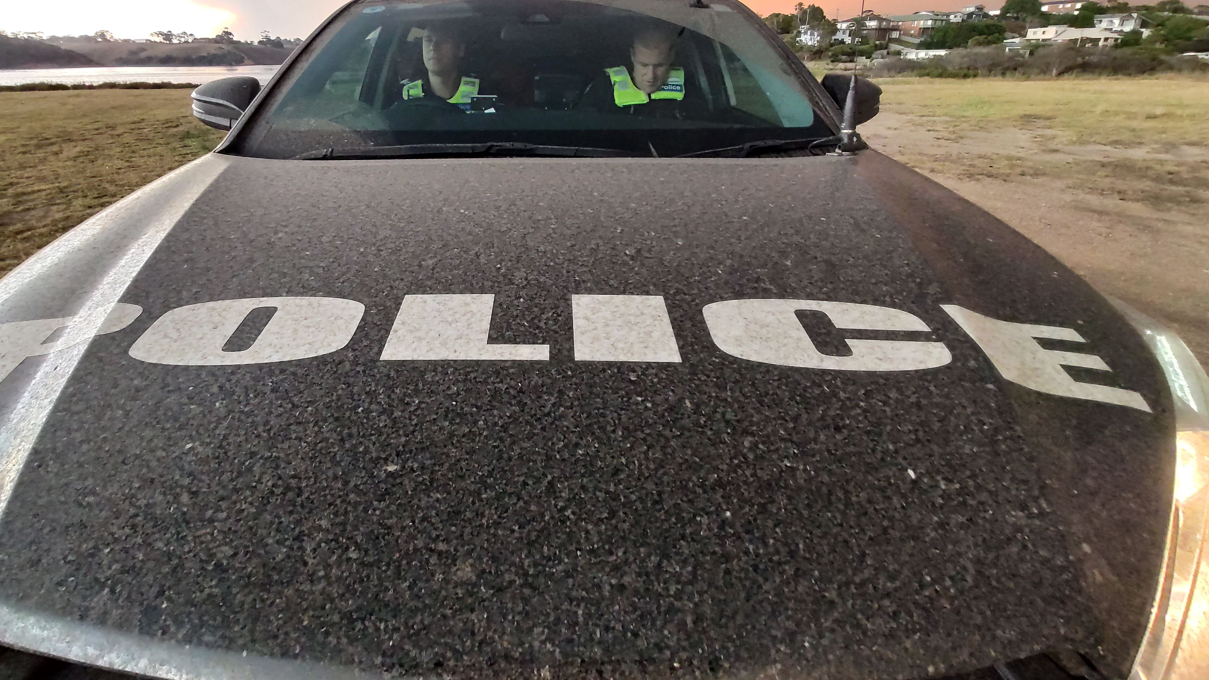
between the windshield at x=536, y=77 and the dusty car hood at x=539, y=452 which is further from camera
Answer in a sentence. As for the windshield at x=536, y=77 and the dusty car hood at x=539, y=452, the farther away is the windshield.
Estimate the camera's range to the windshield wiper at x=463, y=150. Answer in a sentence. The camera is separated from the windshield wiper at x=463, y=150 by 1.88 m.
